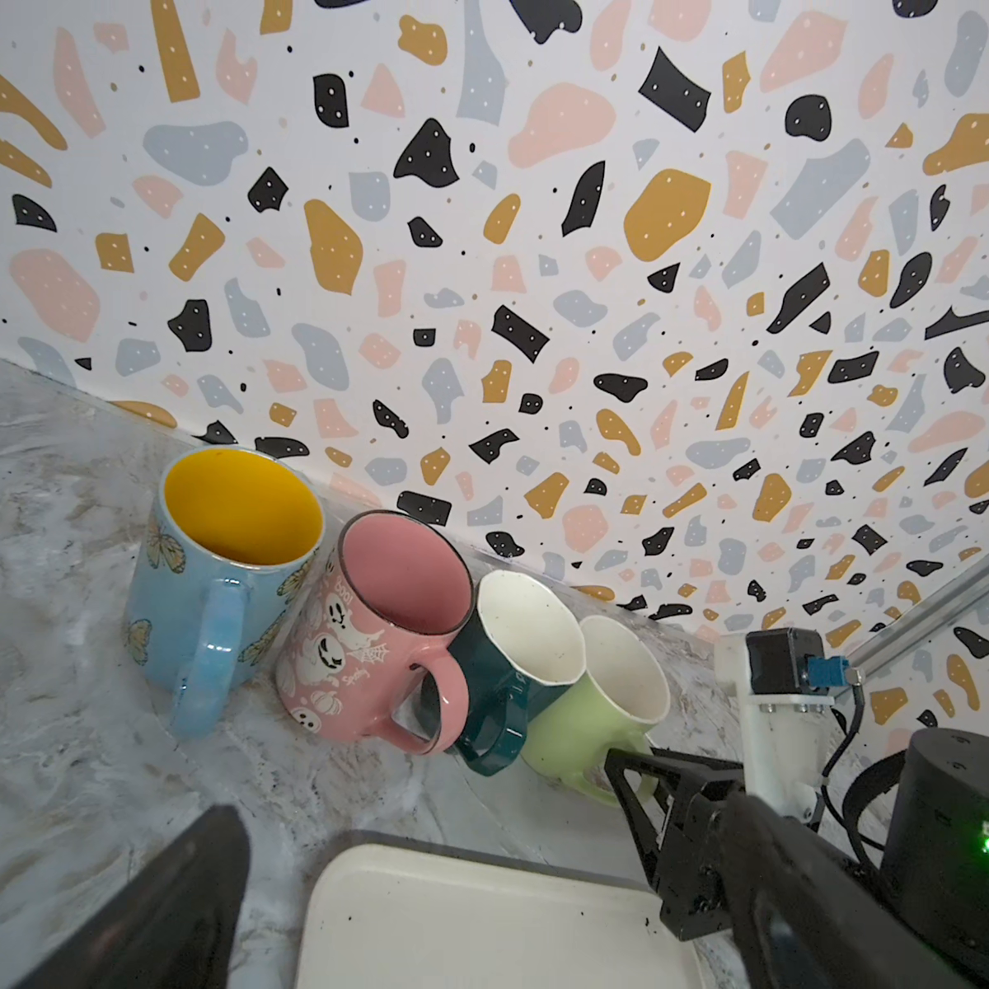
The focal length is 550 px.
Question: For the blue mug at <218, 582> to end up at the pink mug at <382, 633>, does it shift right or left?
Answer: Right.

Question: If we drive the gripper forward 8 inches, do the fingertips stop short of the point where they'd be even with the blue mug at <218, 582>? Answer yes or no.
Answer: No.

